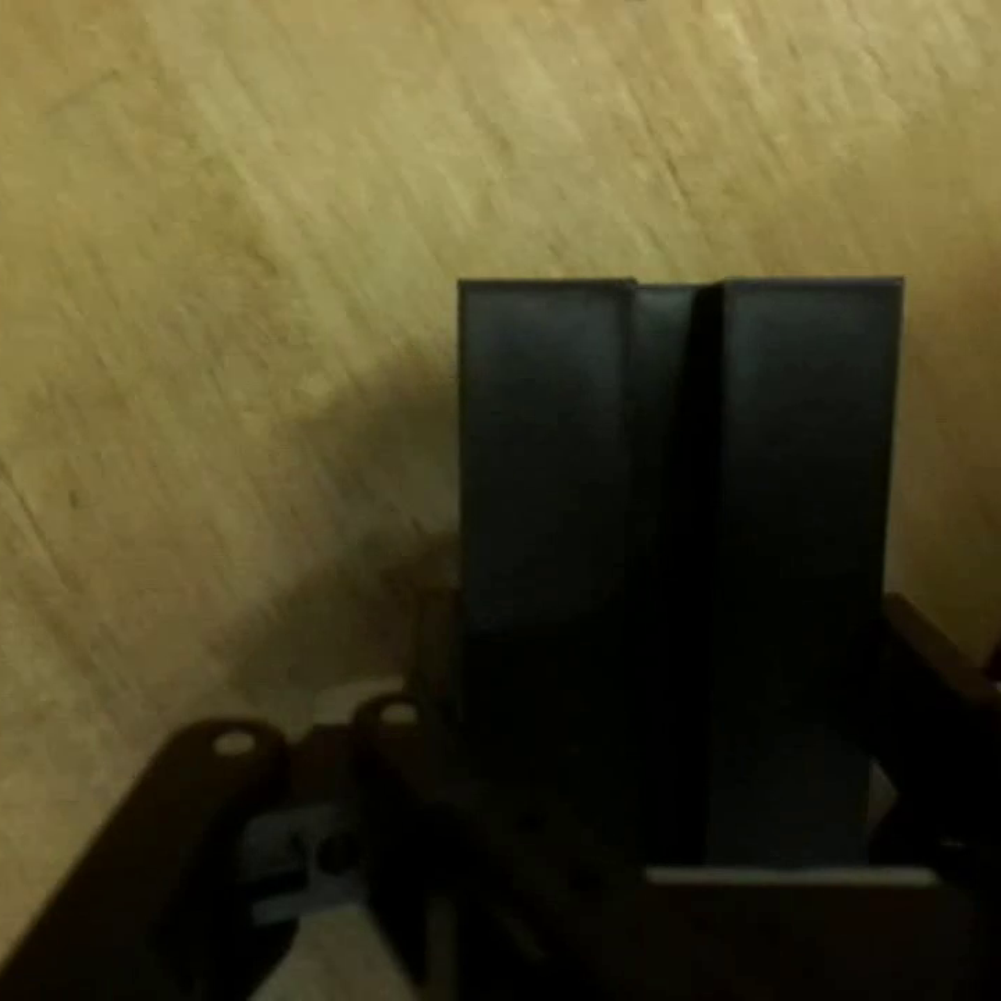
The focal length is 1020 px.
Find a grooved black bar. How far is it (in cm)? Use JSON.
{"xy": [811, 331], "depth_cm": 14.7}
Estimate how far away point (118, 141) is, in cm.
21.0
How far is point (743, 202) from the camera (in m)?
0.222
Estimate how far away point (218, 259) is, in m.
0.214
